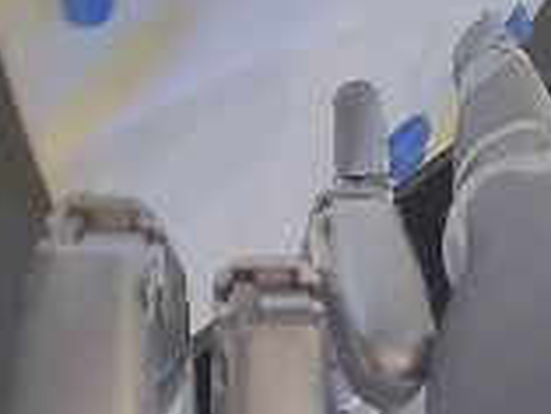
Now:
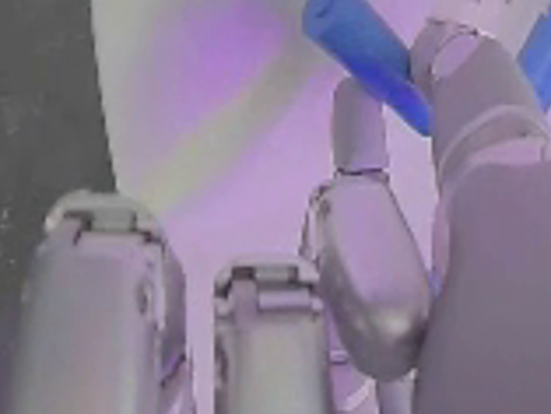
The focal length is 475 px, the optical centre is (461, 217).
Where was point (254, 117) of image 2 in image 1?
out of view
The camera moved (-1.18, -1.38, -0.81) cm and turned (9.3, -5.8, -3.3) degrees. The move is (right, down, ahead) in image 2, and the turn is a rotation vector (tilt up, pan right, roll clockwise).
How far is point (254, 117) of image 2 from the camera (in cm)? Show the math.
In image 1: out of view, so can't triangulate
Depth ≈ 13.9 cm
